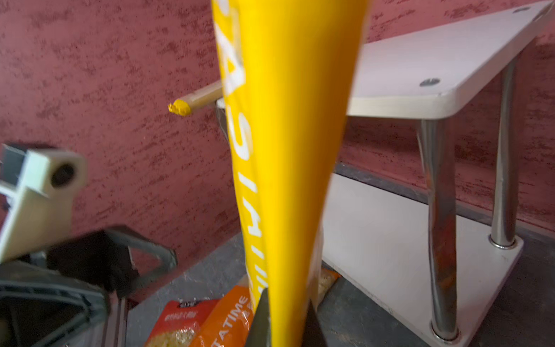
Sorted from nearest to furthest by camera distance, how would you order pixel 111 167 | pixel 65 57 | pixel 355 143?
pixel 65 57 → pixel 111 167 → pixel 355 143

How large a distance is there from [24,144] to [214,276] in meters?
0.482

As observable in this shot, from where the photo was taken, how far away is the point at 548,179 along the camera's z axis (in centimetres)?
37.6

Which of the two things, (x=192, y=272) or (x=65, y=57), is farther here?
(x=192, y=272)

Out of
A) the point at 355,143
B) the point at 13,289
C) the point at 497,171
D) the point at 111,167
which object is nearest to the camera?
the point at 13,289

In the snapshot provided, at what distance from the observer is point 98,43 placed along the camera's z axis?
1.647ft

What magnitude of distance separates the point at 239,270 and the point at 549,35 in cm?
64.1

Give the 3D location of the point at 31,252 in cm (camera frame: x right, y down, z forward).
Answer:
(-19.2, 5.8, 19.2)

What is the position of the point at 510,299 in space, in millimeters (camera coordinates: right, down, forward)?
(331, 166, 342)

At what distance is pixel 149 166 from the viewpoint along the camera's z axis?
0.605m

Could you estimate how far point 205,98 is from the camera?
1.507ft

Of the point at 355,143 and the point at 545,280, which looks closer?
the point at 545,280

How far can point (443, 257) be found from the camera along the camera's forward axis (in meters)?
0.223

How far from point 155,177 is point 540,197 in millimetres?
782

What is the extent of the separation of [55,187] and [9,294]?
0.074 metres

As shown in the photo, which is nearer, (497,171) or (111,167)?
(497,171)

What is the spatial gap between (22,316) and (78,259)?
5.4cm

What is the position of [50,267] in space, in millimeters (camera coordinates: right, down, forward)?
(-176, 68, 190)

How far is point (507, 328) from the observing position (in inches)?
12.57

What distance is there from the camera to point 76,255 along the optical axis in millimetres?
210

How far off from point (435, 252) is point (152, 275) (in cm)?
26.0

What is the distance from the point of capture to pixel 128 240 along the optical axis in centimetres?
23.0

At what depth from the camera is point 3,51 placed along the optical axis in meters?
0.442
